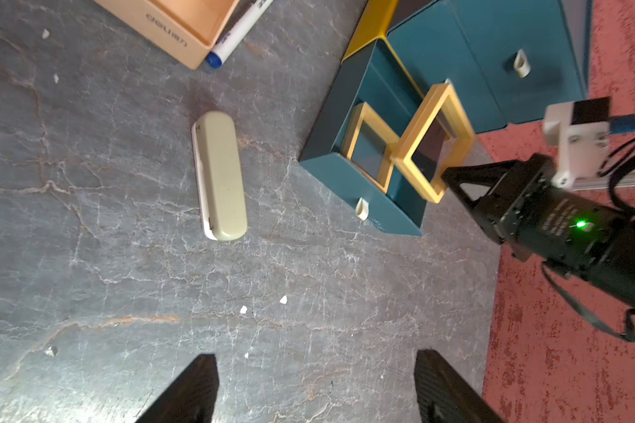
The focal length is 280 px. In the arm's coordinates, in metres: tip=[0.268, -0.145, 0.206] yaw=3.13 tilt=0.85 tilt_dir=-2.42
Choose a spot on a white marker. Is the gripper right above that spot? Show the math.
White marker: at (250, 20)
Where the gripper would land: (172, 280)
Gap right in the picture ~ 0.064 m
Gap up in the picture ~ 0.243 m
Picture right, in the arm's axes = (cos(yaw), sin(yaw)) = (cos(3.13), sin(3.13)) = (-1.000, 0.012)
Picture up, in the arm's axes = (-sin(yaw), cos(yaw)) = (-0.012, -1.000)
Move = gap right * picture right + gap up * picture up = 0.064 * (-1.000, 0.012) + 0.243 * (-0.012, -1.000) = (-0.067, -0.242) m
Target = tip + move = (0.268, -0.145) + (-0.067, -0.242) = (0.201, -0.387) m
Distance to move = sqrt((-0.067)**2 + (-0.242)**2) = 0.251 m
Lined up (within 0.02 m)? 0.251 >= 0.02, so no
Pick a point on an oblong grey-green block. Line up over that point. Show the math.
Oblong grey-green block: at (221, 176)
Where the gripper would land: (172, 280)
Gap right in the picture ~ 0.027 m
Gap up in the picture ~ 0.083 m
Picture right, in the arm's axes = (cos(yaw), sin(yaw)) = (cos(3.13), sin(3.13)) = (-1.000, 0.012)
Picture up, in the arm's axes = (-sin(yaw), cos(yaw)) = (-0.012, -1.000)
Move = gap right * picture right + gap up * picture up = 0.027 * (-1.000, 0.012) + 0.083 * (-0.012, -1.000) = (-0.028, -0.083) m
Target = tip + move = (0.268, -0.145) + (-0.028, -0.083) = (0.240, -0.228) m
Distance to move = sqrt((-0.028)**2 + (-0.083)**2) = 0.088 m
Lined up to begin with (within 0.02 m)? 0.088 >= 0.02, so no
